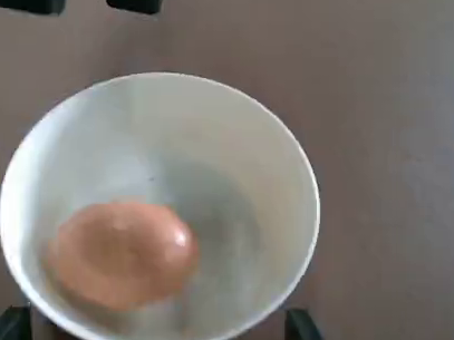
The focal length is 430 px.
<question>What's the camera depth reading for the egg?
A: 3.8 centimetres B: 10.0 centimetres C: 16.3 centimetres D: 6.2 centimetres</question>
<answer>C</answer>
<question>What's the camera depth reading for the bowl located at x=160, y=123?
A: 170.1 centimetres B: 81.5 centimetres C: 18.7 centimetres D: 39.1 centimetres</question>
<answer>C</answer>
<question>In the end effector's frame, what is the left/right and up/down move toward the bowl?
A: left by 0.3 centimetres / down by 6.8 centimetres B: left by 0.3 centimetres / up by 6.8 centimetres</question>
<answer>B</answer>
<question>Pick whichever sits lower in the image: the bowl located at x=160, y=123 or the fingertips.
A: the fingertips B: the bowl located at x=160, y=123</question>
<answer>A</answer>
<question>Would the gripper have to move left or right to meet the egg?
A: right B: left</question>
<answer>B</answer>
